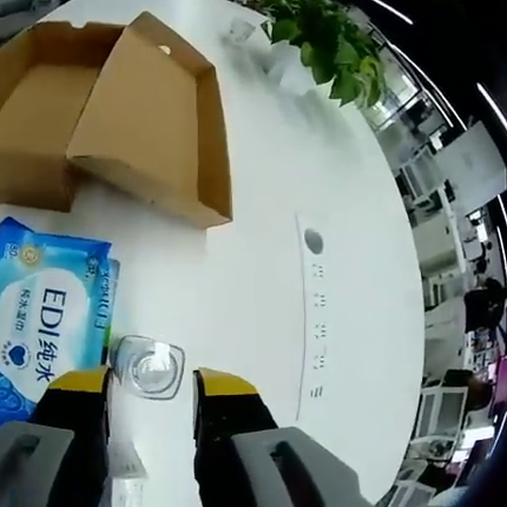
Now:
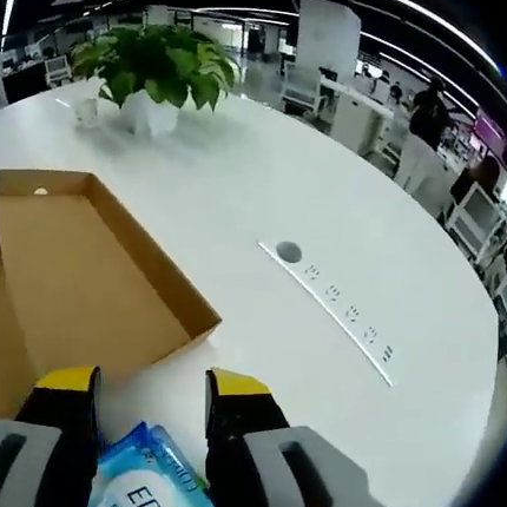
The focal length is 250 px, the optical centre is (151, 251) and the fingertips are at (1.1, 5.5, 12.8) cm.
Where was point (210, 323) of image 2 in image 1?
[221, 209]
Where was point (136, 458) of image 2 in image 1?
[80, 263]
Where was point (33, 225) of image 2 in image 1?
[142, 67]
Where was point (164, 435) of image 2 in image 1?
[114, 271]
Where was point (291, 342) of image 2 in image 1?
[263, 297]
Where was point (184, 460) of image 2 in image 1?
[112, 303]
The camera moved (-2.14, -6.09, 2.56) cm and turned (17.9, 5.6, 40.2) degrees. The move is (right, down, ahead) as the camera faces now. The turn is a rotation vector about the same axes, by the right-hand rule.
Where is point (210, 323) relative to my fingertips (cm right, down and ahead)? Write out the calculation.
Match in image 1: (221, 209)
Lens distortion: too large to triangulate
Estimated depth ≈ 22.4 cm
Right of the camera ≈ 5.5 cm
Down from the camera ≈ 6.8 cm
Offset = (right, down, depth) - fingertips = (5.5, 6.8, 22.4) - (1.1, 5.5, 12.8) = (4.4, 1.3, 9.6) cm
Would closing now pinch that exact spot? no
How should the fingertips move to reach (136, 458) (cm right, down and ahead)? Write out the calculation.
Match in image 1: (80, 263)
Lens distortion: too large to triangulate
Estimated depth ≈ 14.9 cm
Right of the camera ≈ -1.2 cm
Down from the camera ≈ 16.5 cm
Offset = (right, down, depth) - fingertips = (-1.2, 16.5, 14.9) - (1.1, 5.5, 12.8) = (-2.3, 11.0, 2.1) cm
Would closing now pinch that exact spot? no
